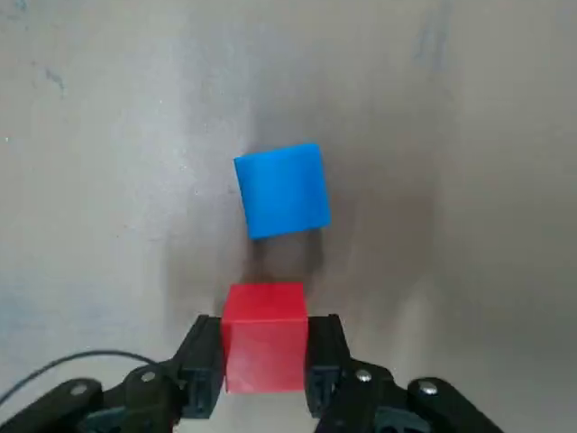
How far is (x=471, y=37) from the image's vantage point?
0.170 m

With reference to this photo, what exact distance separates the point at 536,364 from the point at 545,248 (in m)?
0.072

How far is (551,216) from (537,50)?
0.284 feet

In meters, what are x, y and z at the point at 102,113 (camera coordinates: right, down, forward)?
(-0.090, -0.051, 0.166)

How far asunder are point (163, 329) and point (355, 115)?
151 mm

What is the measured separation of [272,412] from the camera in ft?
0.659

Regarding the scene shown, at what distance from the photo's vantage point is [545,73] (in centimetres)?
17.6

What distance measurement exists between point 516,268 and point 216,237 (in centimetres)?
16.6

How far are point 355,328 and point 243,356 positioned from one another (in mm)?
83

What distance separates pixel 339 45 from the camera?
167 millimetres

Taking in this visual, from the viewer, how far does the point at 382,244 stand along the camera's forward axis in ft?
0.612

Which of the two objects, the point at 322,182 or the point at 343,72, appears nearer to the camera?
the point at 322,182

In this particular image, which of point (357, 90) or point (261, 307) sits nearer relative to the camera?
point (261, 307)

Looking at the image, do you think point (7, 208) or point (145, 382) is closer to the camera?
point (145, 382)

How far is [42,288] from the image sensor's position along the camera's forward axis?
0.587ft

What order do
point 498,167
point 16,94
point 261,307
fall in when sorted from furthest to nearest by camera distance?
point 498,167 → point 16,94 → point 261,307

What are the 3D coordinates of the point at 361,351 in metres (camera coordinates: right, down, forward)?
(0.040, 0.074, 0.197)

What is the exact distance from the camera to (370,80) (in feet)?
0.560

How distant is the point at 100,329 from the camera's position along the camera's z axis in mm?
185

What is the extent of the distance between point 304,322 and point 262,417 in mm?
108

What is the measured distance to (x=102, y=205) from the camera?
0.173 metres

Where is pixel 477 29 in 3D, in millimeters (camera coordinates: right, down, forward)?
(91, -94, 170)

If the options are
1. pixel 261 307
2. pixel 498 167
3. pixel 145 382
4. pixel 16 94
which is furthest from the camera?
pixel 498 167
